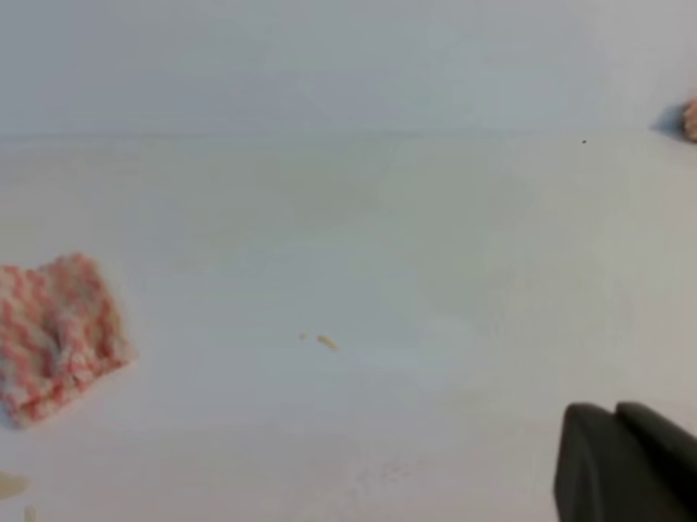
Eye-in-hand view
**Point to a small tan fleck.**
[326, 340]

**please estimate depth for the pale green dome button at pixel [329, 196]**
I can't answer that: there isn't a pale green dome button in the photo.

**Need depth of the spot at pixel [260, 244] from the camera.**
Approx. 464 mm.

